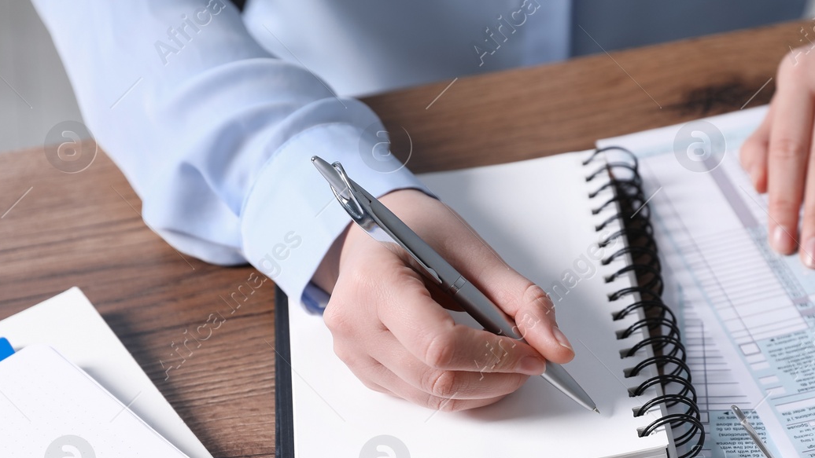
**The silver pen: how long?**
about 14.5 centimetres

**Give me the range from the camera to the spiral notebook at <533, 422>.**
about 45.8 centimetres

**Compute the depth of the silver pen in camera coordinates.**
about 45.9 centimetres

**Looking at the silver pen, how wide is it?**
about 0.9 centimetres

